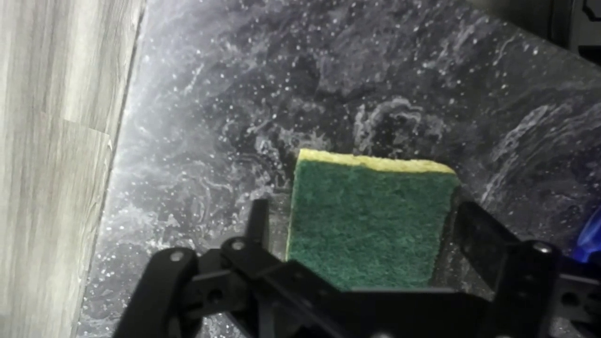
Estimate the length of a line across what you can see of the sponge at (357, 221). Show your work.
Physical span ≈ 7.6 cm
Endpoints: (291, 215), (443, 230)
Span in pixels = √((443 - 291)² + (230 - 215)²) = 153 px
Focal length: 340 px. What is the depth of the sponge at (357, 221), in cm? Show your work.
Distance from the camera = focal length · physical span / span in pixels = 340 · 7.6 / 153 = 16.9 cm
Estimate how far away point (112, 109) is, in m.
1.09
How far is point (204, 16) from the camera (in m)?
0.14
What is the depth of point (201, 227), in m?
0.18
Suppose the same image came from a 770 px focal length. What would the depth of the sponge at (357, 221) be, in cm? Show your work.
Distance from the camera = focal length · physical span / span in pixels = 770 · 7.6 / 153 = 38.2 cm
